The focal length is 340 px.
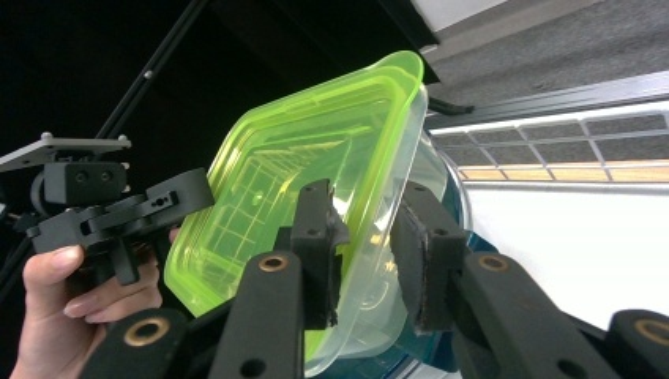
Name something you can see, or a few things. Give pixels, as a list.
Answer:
- tub (300, 166)

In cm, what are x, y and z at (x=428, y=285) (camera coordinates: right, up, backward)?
(2.0, -2.0, -7.3)

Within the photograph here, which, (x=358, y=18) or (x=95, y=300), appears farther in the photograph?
(x=358, y=18)

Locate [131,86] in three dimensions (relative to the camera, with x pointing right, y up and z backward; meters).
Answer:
(-0.612, 0.317, -1.035)

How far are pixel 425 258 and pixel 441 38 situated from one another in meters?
1.990

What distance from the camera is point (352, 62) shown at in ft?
4.757

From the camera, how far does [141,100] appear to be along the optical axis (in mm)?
1041

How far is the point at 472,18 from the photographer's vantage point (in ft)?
5.549

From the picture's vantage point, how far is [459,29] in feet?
5.644

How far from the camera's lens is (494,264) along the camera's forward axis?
67 mm

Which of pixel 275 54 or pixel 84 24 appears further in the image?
pixel 275 54

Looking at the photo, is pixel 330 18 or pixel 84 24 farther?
pixel 330 18

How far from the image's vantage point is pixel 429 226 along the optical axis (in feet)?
0.246

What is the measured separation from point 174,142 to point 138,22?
37.3cm

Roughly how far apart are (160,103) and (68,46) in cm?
26.5

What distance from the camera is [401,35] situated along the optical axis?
1387 mm

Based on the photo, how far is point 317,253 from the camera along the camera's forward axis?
73mm

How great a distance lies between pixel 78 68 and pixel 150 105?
0.661ft
